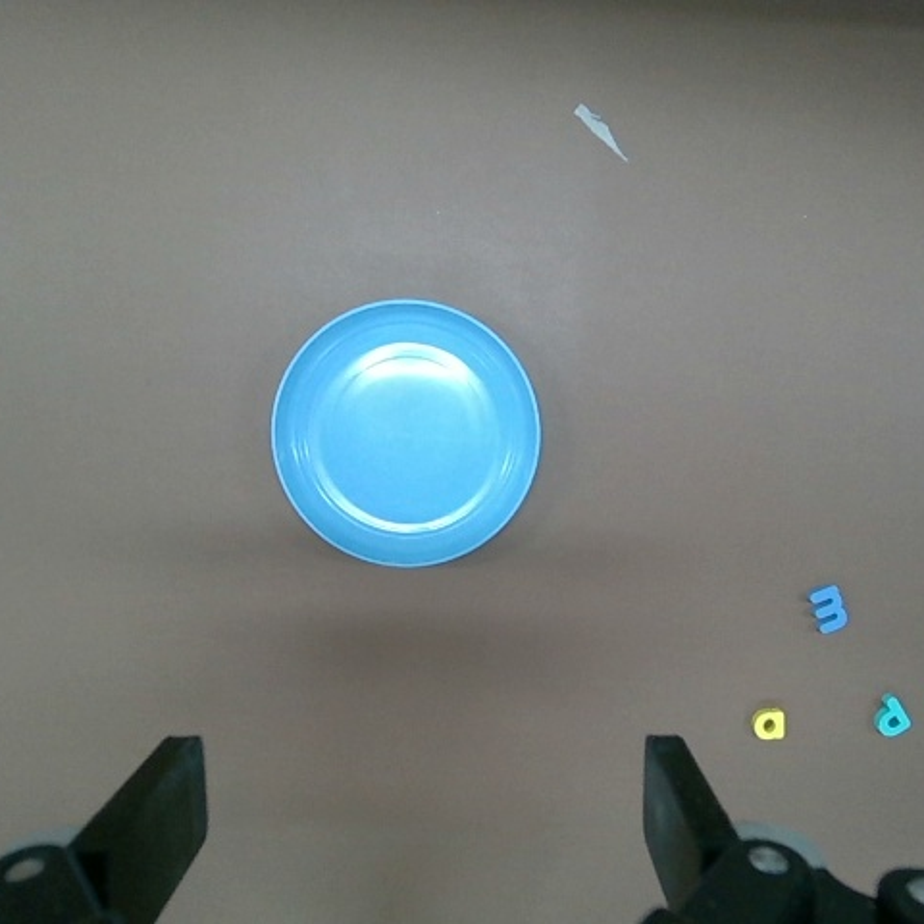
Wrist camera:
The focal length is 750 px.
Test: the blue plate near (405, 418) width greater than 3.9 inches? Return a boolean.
true
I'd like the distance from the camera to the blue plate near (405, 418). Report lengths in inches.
22.2 inches
